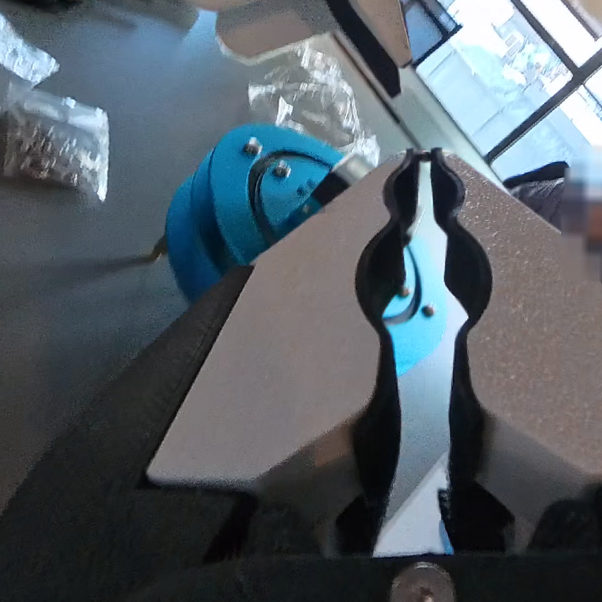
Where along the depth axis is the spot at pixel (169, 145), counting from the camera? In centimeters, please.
32.8 centimeters
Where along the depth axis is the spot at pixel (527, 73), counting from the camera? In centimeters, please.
329.8 centimeters
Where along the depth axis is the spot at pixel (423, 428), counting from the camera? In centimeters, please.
32.4 centimeters
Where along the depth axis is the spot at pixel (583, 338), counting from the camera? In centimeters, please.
7.7 centimeters
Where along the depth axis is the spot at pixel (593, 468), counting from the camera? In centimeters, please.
6.3 centimeters
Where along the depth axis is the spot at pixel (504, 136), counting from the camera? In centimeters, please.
347.6 centimeters
